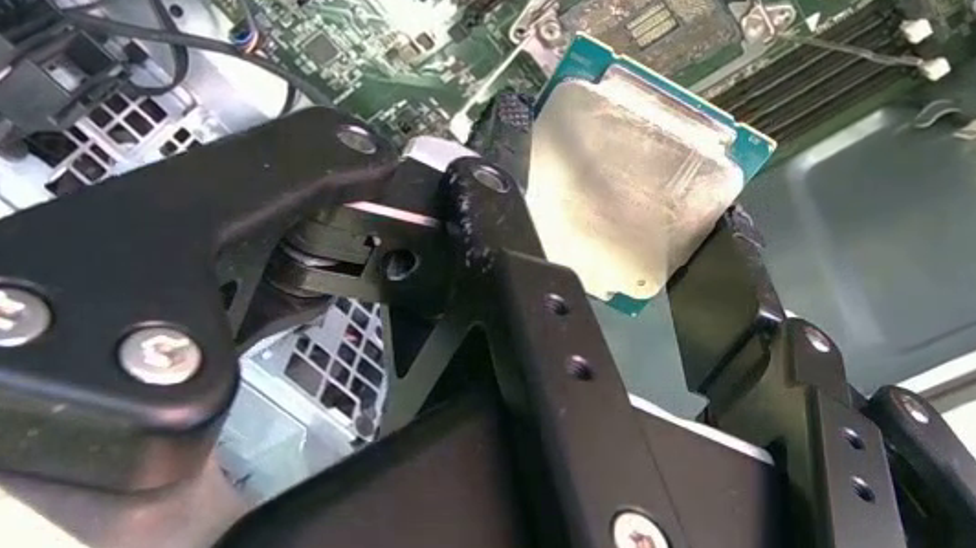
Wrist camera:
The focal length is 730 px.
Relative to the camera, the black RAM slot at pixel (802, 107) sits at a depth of 32 centimeters.
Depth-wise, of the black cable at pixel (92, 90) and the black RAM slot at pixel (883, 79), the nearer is the black cable.
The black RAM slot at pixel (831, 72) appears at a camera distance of 31 centimeters.
